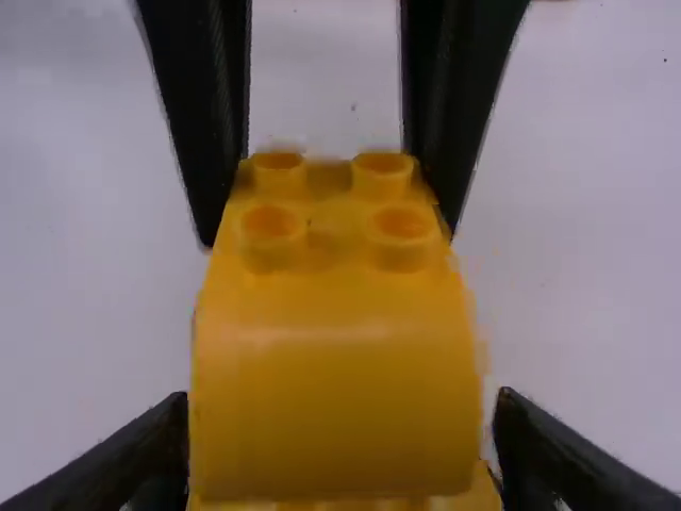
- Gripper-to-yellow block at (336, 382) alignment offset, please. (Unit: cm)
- 0.1 centimeters left; 3.9 centimeters up
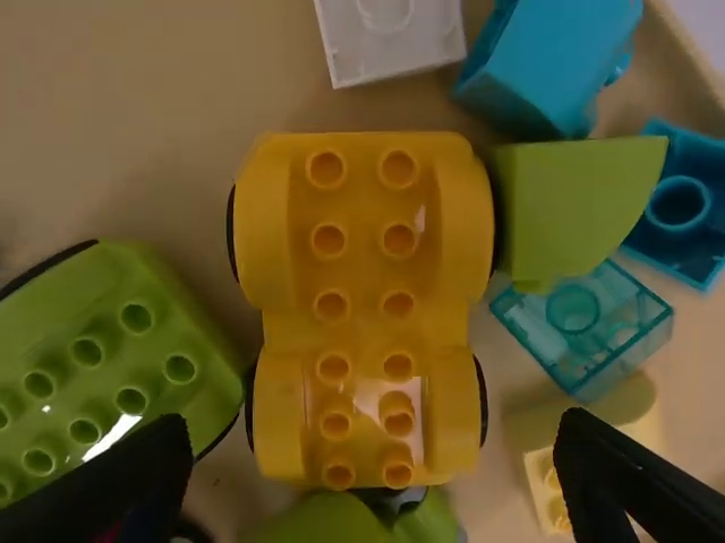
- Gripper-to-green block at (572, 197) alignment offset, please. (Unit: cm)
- 4.2 centimeters right; 4.6 centimeters up
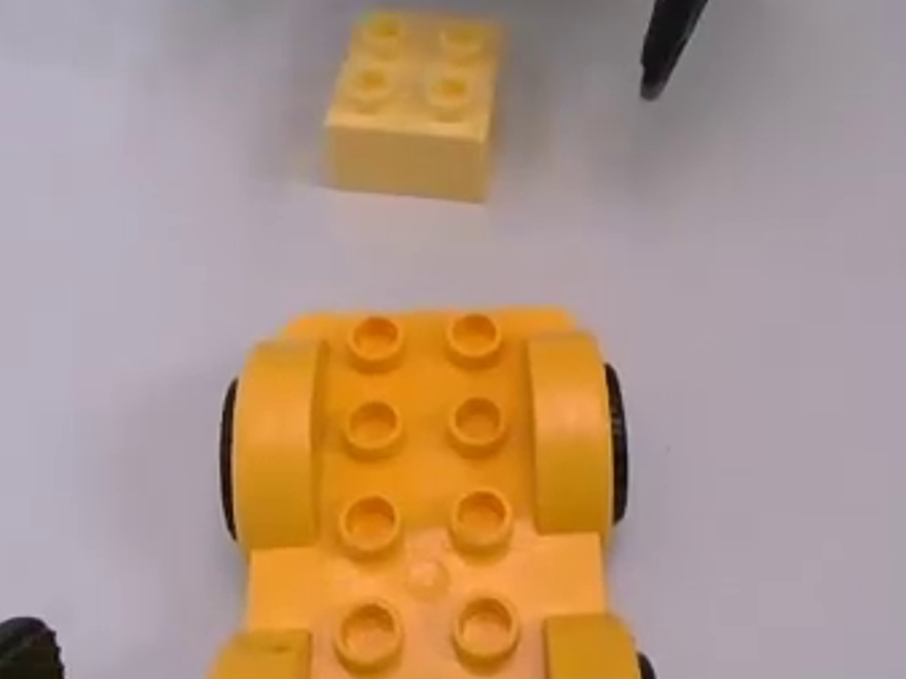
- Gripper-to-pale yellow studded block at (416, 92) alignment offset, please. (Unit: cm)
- 3.1 centimeters left; 1.5 centimeters up
